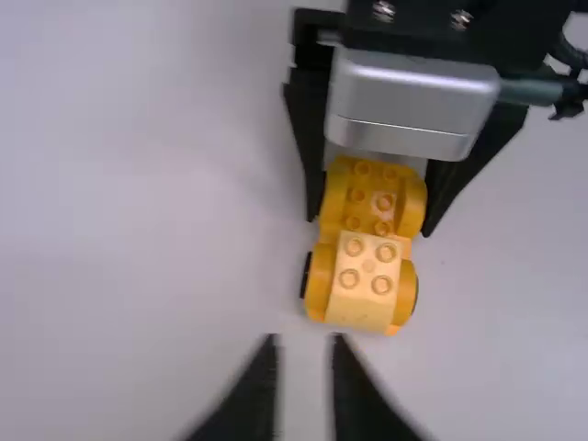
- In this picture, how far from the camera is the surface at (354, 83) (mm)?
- 98 millimeters
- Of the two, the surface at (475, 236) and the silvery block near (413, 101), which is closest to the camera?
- the silvery block near (413, 101)
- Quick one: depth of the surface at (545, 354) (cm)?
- 20.8 centimeters
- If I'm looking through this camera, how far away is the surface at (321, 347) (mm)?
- 206 millimeters
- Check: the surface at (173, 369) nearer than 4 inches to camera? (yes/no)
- no
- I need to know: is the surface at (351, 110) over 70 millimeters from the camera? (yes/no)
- yes
